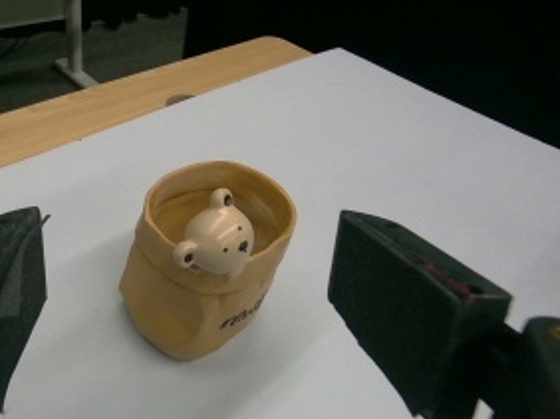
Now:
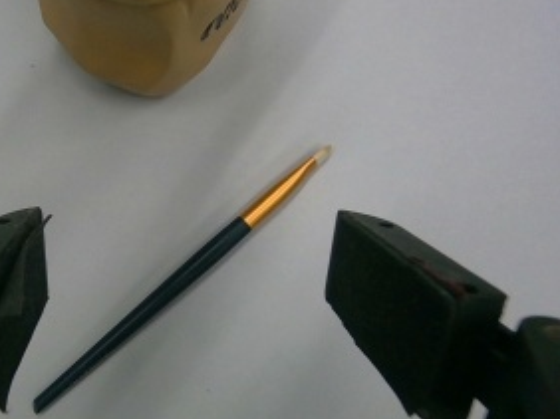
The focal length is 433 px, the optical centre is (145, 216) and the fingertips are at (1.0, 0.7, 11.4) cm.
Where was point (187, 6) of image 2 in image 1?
[219, 301]
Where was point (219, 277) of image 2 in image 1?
out of view
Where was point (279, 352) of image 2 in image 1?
out of view
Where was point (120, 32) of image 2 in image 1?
[172, 304]
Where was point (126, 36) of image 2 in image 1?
[175, 307]
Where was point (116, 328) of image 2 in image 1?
out of view
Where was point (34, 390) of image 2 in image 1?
out of view
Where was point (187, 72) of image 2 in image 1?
[204, 348]
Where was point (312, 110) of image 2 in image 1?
[288, 407]
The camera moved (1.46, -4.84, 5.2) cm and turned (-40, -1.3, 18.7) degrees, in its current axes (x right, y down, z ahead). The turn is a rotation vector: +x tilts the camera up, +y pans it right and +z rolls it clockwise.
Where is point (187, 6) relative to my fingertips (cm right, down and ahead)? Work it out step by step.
In image 1: (219, 301)
Lens distortion: small
Without the rotation = (219, 301) rotated by (40, 1.3, -18.7) degrees = (212, -54)
Shift in y = -54 − 6 = -60 px
Pixels from centre = -54 − 216 = -270 px
Depth = (focal length × move down − pixels from centre × move ahead) ÷ shift = (433 × (-4.84) − (-270) × 5.2) ÷ (-60) = (-2095.72 − (-1404)) ÷ (-60) = -691.72 ÷ (-60) = 11.5 cm
Right of the camera = (x − centre x) × depth ÷ focal length = (187 − 145) × 11.5 ÷ 433 = 1.1 cm
Down from the camera = (y − centre y) × depth ÷ focal length = (6 − 216) × 11.5 ÷ 433 = -5.6 cm
From the fingertips = (right, down, depth) − fingertips = (1.1, -5.6, 11.5) − (1.0, 0.7, 11.4) = (0.1, -6.3, 0.1) cm
If I closed now, would that point be between the fingertips? no
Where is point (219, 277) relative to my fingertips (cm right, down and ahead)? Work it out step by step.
In image 1: out of view, so can't triangulate
Depth by eye ≈ 16.6 cm
Right of the camera = (x − centre x) × depth ÷ focal length = (219 − 145) × 16.6 ÷ 433 = 2.8 cm
Down from the camera = (y − centre y) × depth ÷ focal length = (277 − 216) × 16.6 ÷ 433 = 2.3 cm
From the fingertips = (right, down, depth) − fingertips = (2.8, 2.3, 16.6) − (1.0, 0.7, 11.4) = (1.8, 1.6, 5.2) cm
If I closed now, would that point be between the fingertips? no
